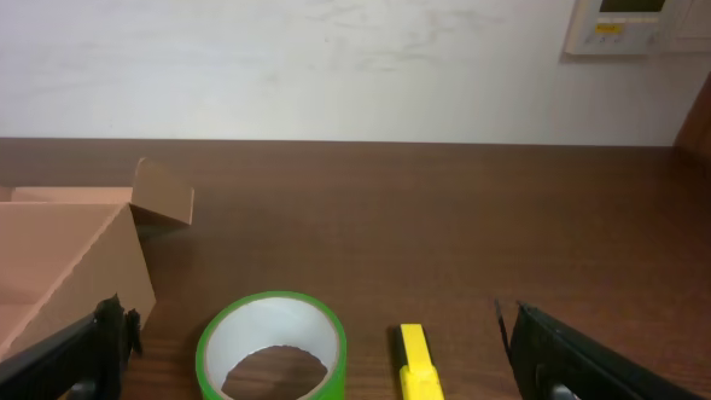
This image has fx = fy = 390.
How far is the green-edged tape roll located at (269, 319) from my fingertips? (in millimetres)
192 mm.

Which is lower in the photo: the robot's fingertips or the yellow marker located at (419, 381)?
The yellow marker located at (419, 381).

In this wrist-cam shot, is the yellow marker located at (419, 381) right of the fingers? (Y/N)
Y.

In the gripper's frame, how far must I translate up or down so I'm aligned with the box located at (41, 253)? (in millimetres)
102 mm down.

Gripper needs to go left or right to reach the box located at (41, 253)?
Left.

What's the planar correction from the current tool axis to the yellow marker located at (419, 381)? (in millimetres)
62 mm right, 148 mm down.

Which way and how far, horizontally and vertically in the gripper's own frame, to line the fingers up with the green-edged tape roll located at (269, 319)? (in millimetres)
37 mm left, 130 mm down.

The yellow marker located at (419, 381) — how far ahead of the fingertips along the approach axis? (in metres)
0.102 m.

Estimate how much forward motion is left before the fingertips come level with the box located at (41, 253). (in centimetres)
17.5 cm.

